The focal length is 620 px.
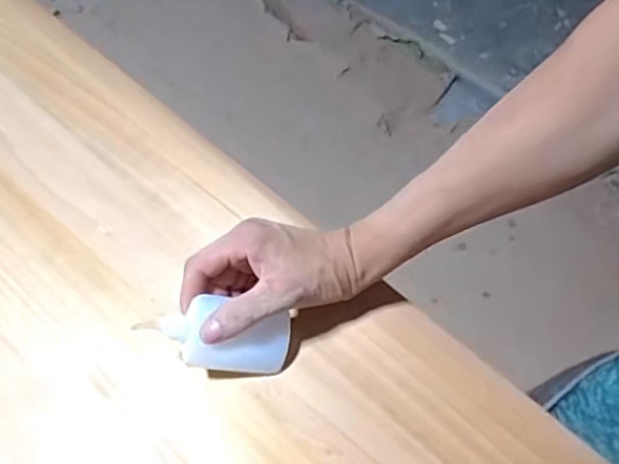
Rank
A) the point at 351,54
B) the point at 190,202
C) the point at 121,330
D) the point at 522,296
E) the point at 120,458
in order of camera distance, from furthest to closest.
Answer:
1. the point at 351,54
2. the point at 522,296
3. the point at 190,202
4. the point at 121,330
5. the point at 120,458

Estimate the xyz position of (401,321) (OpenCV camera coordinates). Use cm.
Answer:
(7.0, 6.8, 47.3)

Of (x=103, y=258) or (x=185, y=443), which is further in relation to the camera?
(x=103, y=258)

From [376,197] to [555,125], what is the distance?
3.739ft

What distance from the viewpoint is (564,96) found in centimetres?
34.2

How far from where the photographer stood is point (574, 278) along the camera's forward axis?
1418 mm

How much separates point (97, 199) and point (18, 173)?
75 millimetres

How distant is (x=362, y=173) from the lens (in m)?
1.476

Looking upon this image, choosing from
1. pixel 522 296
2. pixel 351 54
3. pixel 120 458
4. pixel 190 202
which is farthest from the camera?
pixel 351 54

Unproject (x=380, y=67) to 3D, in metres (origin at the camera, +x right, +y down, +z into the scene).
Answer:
(0.177, -0.408, 1.549)

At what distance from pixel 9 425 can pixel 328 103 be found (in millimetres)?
1165

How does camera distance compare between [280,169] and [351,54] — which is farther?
[351,54]

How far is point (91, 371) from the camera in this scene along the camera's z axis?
452 millimetres

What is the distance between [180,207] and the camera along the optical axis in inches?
20.09

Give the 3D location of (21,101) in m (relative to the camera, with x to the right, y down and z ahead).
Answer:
(-0.259, -0.118, 0.560)

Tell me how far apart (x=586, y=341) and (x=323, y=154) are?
0.737m

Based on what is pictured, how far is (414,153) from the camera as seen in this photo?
1479mm

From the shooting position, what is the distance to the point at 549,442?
1.416 ft

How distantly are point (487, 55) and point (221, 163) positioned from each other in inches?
52.18

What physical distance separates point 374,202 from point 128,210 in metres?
1.029

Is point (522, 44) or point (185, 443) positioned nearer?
point (185, 443)

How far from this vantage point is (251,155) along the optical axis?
4.645ft

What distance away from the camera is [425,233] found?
40.6 cm
